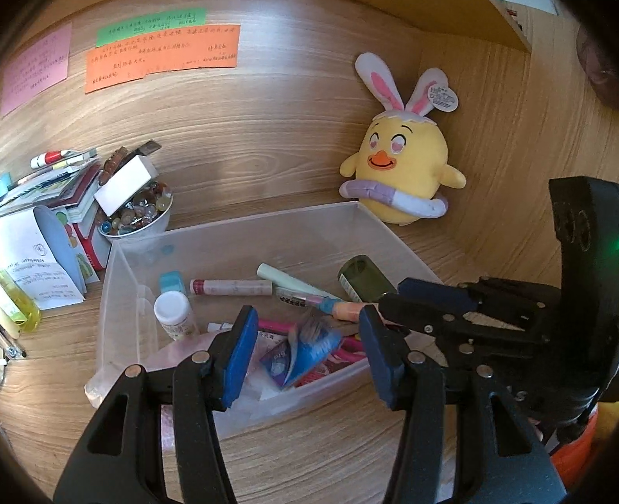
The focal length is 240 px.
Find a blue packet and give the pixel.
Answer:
(309, 349)

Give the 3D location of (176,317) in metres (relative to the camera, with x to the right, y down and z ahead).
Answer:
(-0.095, 0.046, 0.149)

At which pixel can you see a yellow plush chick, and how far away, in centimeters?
(403, 165), 29.2 centimeters

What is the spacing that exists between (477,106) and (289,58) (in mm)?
286

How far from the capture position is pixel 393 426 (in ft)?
0.497

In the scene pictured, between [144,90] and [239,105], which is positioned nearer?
[144,90]

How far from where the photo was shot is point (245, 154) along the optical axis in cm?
32.3

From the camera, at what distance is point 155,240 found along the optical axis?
17.8cm

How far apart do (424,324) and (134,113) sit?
367 millimetres

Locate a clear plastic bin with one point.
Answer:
(230, 223)

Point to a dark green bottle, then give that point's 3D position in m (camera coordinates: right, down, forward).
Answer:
(364, 279), at (0.051, 0.026, 0.221)

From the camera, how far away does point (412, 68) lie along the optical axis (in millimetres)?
316

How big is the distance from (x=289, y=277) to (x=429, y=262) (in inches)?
8.13

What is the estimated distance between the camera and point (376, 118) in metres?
0.317

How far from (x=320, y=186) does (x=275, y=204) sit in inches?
3.72

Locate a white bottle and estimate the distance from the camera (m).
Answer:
(174, 310), 0.152 m

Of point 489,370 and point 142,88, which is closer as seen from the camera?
point 489,370

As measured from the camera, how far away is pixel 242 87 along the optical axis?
0.256 m

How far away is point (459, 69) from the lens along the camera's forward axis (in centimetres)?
24.6

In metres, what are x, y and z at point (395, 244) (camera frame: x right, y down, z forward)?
(0.081, -0.007, 0.220)

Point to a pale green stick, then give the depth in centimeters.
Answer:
(286, 279), 23.6 centimeters

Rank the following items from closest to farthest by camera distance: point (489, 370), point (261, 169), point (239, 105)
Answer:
point (489, 370)
point (239, 105)
point (261, 169)

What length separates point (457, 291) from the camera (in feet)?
0.448
